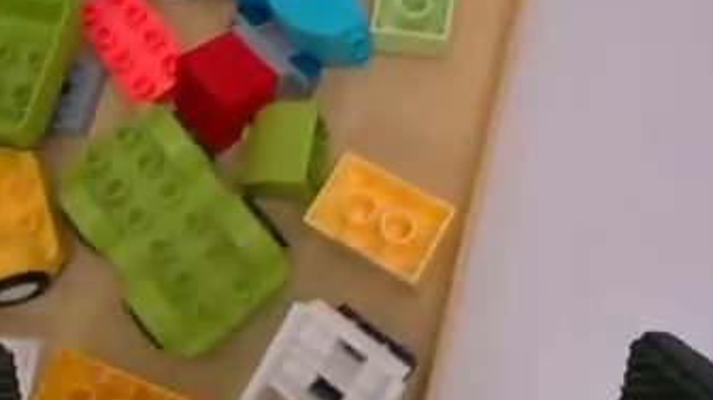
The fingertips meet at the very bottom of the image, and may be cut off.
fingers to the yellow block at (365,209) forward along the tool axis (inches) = 7.5
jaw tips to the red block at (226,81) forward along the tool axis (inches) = 9.2
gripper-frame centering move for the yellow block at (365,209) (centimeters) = 1.7 right; 10.8 down
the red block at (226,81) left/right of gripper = left
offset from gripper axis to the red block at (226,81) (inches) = 1.5 left; 3.0 down
